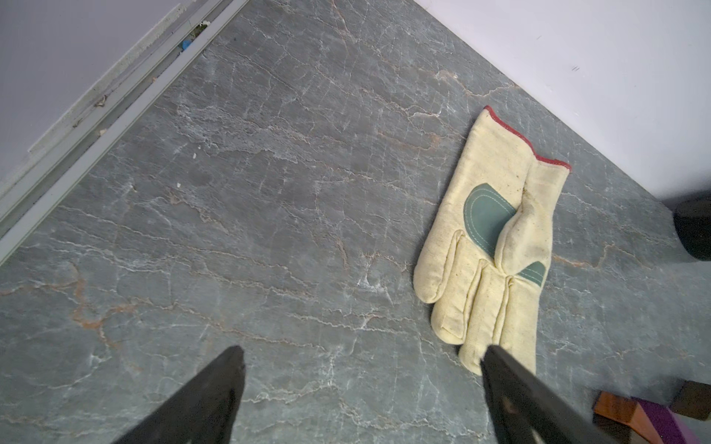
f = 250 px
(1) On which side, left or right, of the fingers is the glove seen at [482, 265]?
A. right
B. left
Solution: A
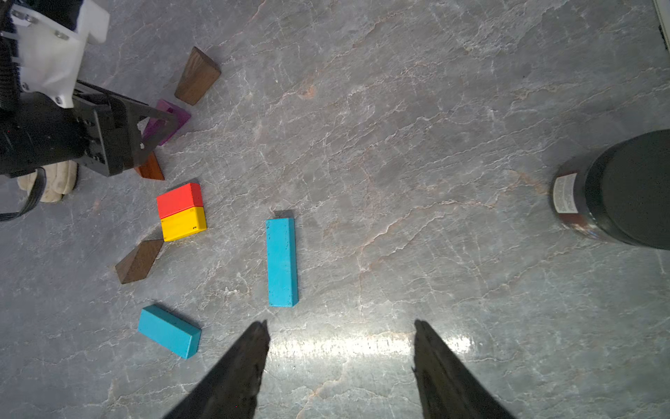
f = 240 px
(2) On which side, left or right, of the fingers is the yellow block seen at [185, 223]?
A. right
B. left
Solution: B
